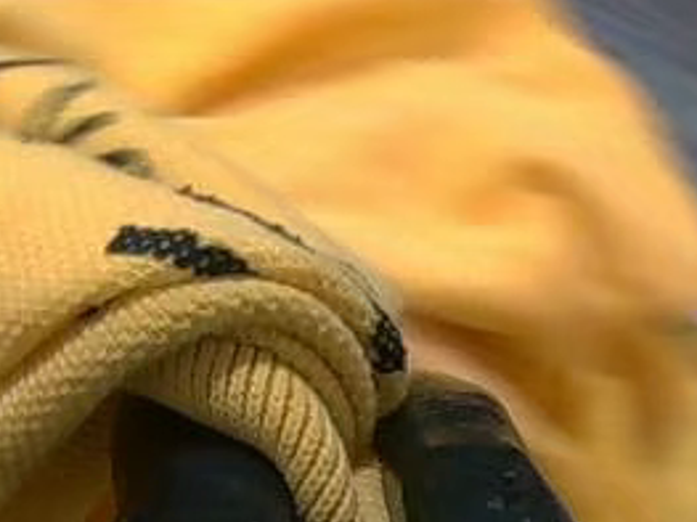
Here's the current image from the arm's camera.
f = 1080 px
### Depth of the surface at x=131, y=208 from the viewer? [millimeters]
Roughly 77mm from the viewpoint.

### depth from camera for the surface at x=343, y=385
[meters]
Estimated at 0.076m.

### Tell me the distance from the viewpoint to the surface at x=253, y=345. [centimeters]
Around 7.1cm.

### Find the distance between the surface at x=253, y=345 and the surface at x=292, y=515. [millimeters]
Straight line: 12mm.

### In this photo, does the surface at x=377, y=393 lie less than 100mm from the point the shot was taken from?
yes

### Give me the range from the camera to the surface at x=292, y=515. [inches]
Close to 2.6in.

